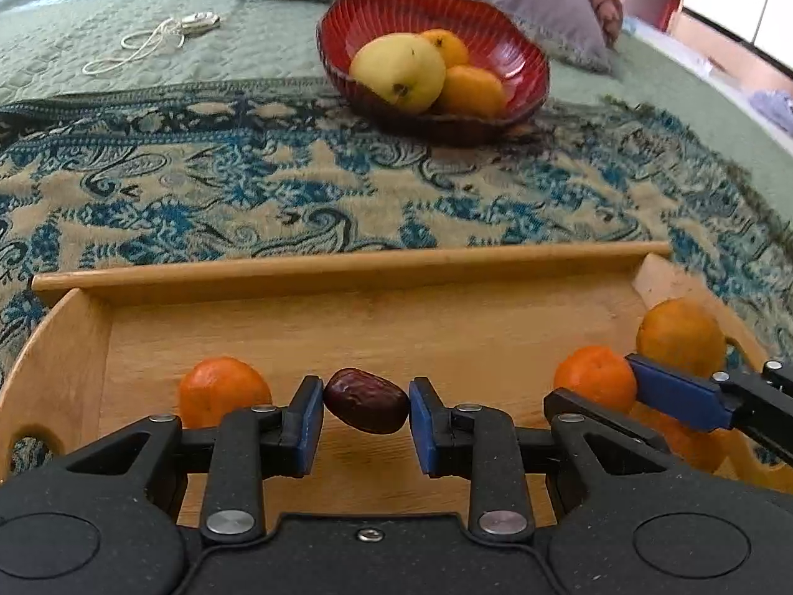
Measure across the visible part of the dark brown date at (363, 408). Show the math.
Actual size ≈ 1.8 cm
Endpoints: (355, 428), (377, 376)
Apparent size = √((377 − 355)² + (428 − 376)²) = 56 px
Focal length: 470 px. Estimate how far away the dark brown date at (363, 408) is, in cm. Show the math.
Distance from the camera = focal length × actual size ÷ apparent size = 470 × 1.8 ÷ 56 = 15.1 cm
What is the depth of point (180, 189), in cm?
27.5
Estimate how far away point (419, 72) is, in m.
0.336
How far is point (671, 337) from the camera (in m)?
0.176
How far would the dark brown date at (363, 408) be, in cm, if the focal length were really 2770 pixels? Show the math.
Distance from the camera = focal length × actual size ÷ apparent size = 2770 × 1.8 ÷ 56 = 89.0 cm
